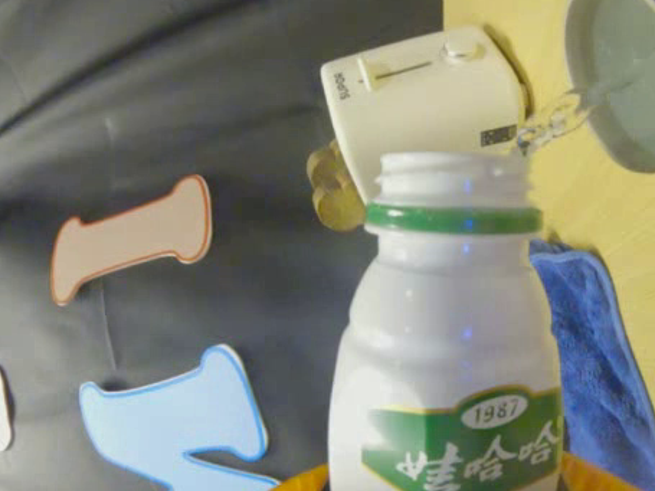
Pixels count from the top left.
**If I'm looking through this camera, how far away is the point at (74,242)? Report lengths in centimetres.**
75.0 cm.

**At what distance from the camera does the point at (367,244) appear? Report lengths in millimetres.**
629 mm.

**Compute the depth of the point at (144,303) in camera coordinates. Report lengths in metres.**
0.664 m.

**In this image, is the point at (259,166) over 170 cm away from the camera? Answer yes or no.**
No.

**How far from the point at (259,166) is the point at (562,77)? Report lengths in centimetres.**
49.4 cm.

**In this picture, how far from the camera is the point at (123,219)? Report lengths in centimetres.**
74.3 cm.

